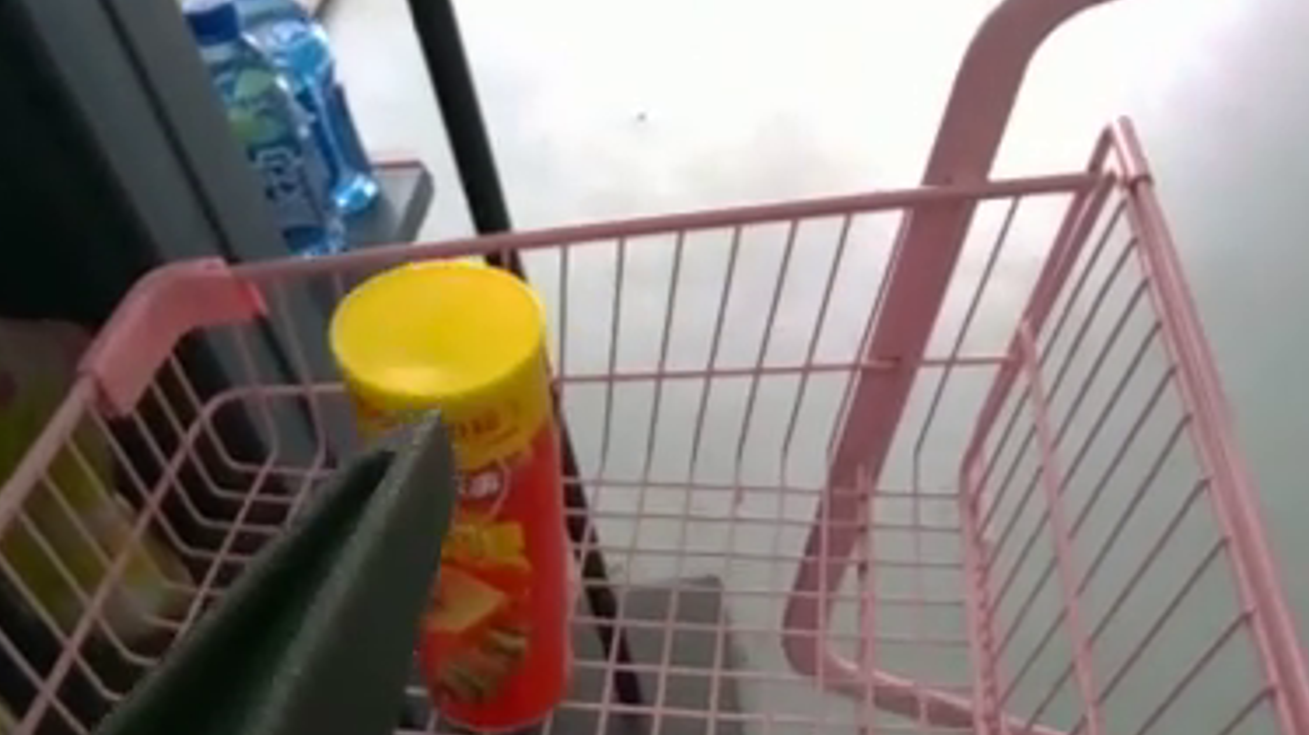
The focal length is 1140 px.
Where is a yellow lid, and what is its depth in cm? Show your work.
Location: (435, 330)
Opposite edges: (330, 342), (543, 329)
Size in the image = √((543 − 330)² + (342 − 329)²) = 213 px
Actual size ≈ 6.6 cm
Distance from the camera = focal length × actual size ÷ size in the image = 1140 × 6.6 ÷ 213 = 35.3 cm
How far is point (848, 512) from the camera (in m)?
0.654
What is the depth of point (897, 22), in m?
2.224
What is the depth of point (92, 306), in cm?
55.8
